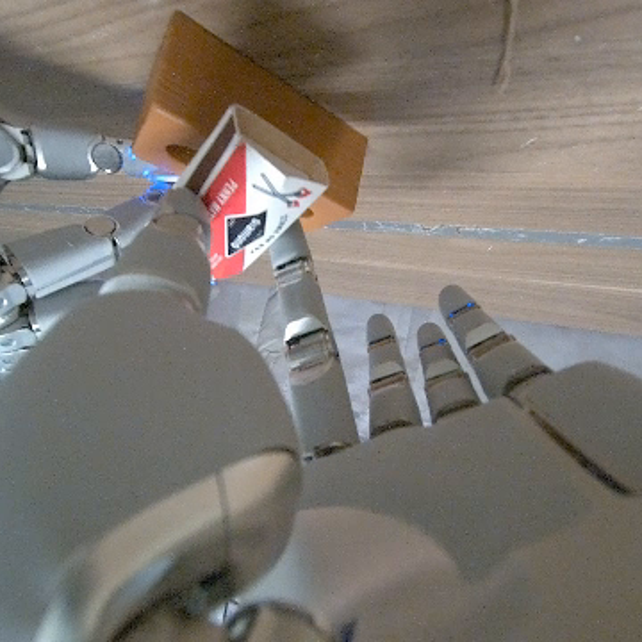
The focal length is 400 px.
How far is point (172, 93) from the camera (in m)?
0.153
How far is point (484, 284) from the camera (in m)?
0.399
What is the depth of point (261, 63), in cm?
17.0
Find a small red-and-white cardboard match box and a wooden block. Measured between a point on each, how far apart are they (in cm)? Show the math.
Small red-and-white cardboard match box: at (254, 172), depth ≈ 11.7 cm
Wooden block: at (205, 79), depth ≈ 16.0 cm
Gap in the image plane ≈ 5.7 cm
Depth gap = 16.0 - 11.7 = 4.3 cm
Straight-line distance = sqrt(gap in the image plane^2 + depth gap^2) = sqrt(5.7^2 + 4.3^2) = 7.1 cm
